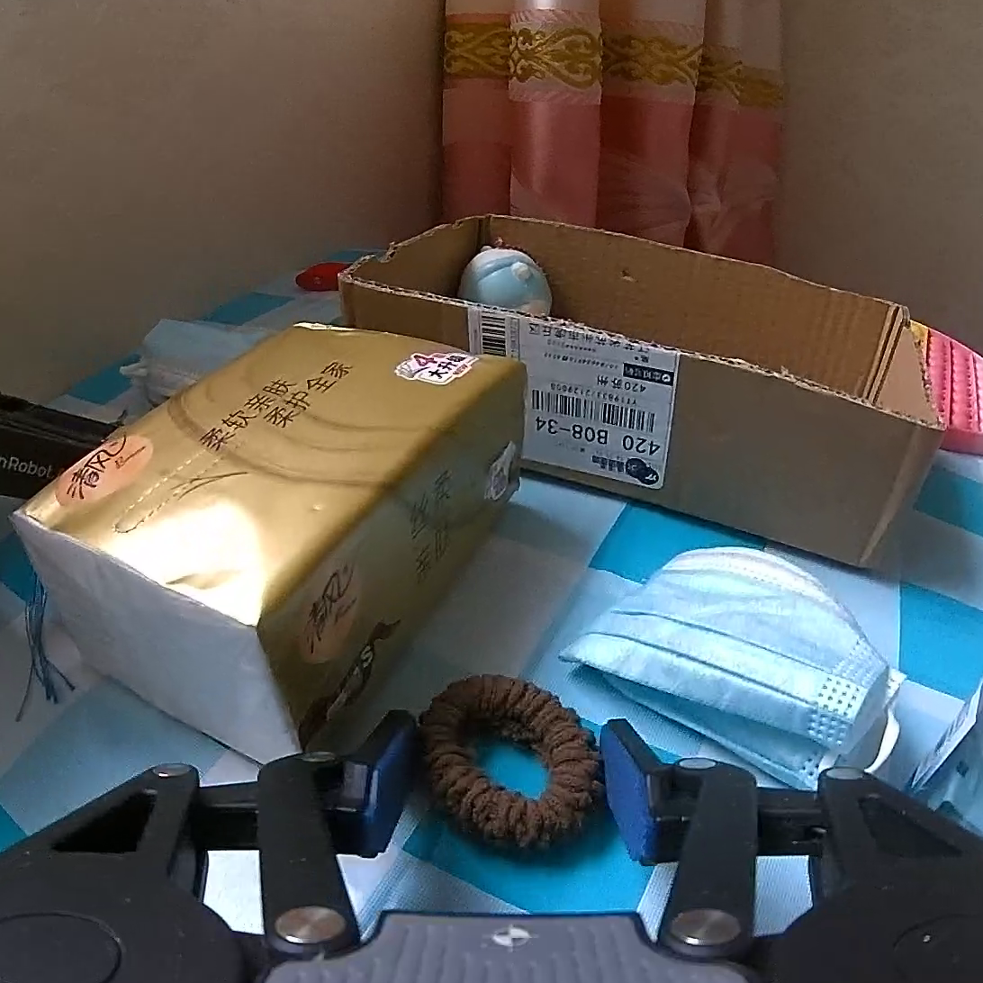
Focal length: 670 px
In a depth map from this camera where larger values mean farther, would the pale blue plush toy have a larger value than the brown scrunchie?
yes
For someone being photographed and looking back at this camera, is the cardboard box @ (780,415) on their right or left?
left
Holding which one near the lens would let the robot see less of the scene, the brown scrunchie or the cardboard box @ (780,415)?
the cardboard box
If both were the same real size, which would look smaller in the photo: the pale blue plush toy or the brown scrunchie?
the pale blue plush toy
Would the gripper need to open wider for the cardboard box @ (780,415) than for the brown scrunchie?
yes
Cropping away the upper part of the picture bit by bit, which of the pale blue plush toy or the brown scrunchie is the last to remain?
the brown scrunchie
